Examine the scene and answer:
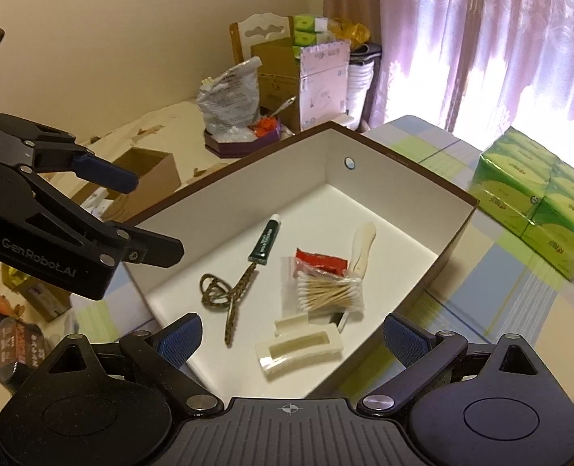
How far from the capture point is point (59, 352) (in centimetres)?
6.4

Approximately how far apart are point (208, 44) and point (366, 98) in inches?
36.16

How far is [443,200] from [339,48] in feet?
3.618

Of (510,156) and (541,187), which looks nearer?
(541,187)

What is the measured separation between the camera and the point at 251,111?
111.2 cm

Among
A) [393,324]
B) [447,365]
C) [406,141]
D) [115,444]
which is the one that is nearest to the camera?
[115,444]

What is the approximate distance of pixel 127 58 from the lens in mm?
1136

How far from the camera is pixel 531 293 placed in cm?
32.0

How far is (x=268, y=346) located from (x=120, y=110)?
1.509 metres

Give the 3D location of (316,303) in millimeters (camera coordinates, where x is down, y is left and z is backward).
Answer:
(72, -31, -305)

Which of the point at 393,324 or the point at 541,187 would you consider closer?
the point at 393,324

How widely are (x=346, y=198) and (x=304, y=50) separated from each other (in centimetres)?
81.3

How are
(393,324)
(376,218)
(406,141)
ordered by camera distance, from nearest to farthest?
(393,324) < (376,218) < (406,141)

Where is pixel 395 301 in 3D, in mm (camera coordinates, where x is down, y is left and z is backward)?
(80, -128, -332)

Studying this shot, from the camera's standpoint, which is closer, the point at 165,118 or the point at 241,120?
the point at 241,120

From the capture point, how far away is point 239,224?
38.9 centimetres

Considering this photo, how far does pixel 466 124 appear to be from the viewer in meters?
1.235

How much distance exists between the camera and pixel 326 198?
0.458 meters

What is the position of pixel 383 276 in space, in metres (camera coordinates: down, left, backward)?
(0.053, -0.120, -0.358)

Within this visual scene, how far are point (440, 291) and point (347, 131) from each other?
0.810 ft

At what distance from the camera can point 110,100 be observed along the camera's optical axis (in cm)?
122.0

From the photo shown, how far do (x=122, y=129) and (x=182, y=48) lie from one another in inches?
20.59

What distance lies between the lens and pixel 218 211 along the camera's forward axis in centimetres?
35.2
